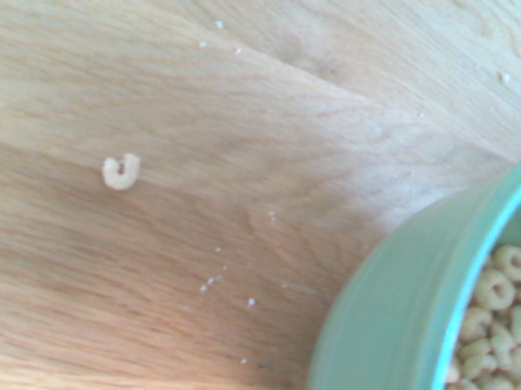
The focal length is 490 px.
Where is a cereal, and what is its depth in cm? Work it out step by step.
Pixel: (494, 291)
Opposite edges: (488, 310), (501, 272)
Size in pixels = √((501 - 488)² + (310 - 272)²) = 40 px
Physical size ≈ 1.2 cm
Depth = focal length × physical size / size in pixels = 490 × 1.2 / 40 = 14.7 cm
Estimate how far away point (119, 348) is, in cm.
11.9
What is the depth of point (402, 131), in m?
0.175
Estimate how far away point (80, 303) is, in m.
0.116
